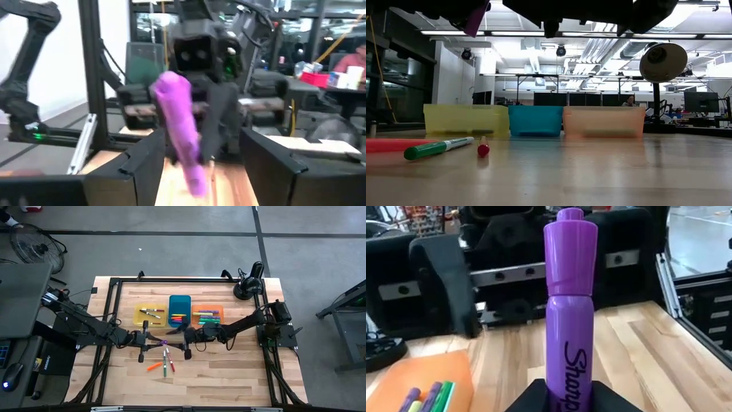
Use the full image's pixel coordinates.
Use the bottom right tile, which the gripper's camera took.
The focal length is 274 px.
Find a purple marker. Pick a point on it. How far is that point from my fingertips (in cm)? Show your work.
Where the fingertips would meet: at (572, 395), depth ≈ 11.0 cm
Purple marker: at (569, 362), depth ≈ 8.8 cm
Forward = object depth − fingertip depth = 8.8 − 11.0 = -2.2 cm
Right of the fingertips ≈ -0.3 cm
Down from the fingertips ≈ -1.4 cm
Straight-line distance = √(forward² + right² + down²) = √((-2.2)² + (-0.3)² + (-1.4)²) = 2.6 cm
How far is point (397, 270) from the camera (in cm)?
16.7
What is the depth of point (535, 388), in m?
0.096
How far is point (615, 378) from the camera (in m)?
0.441
